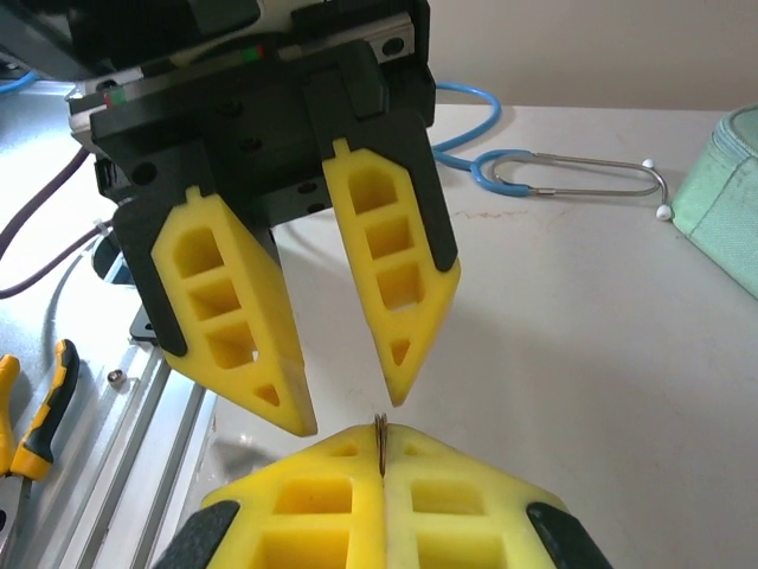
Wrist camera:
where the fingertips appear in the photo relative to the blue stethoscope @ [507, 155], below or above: below
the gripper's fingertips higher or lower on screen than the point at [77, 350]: lower
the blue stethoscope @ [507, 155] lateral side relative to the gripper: right
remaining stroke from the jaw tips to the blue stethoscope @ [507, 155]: 42 cm
